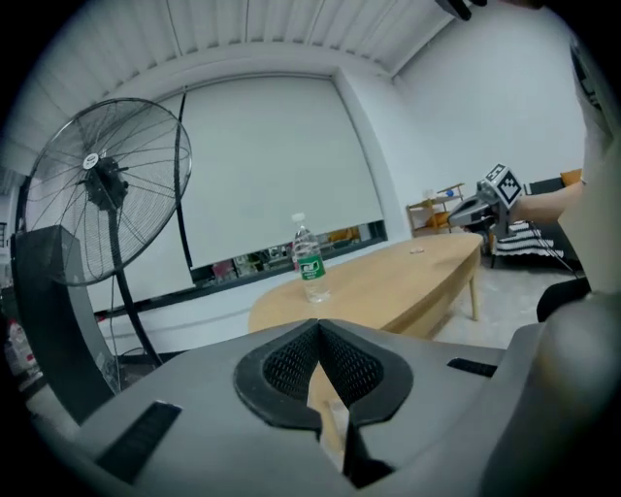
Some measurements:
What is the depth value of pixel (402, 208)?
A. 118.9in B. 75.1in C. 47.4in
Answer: C.
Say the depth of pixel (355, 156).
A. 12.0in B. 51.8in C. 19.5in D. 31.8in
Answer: B.
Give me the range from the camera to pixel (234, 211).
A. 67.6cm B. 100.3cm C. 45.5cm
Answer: B.
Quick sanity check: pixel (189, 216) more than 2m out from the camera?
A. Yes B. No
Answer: B.
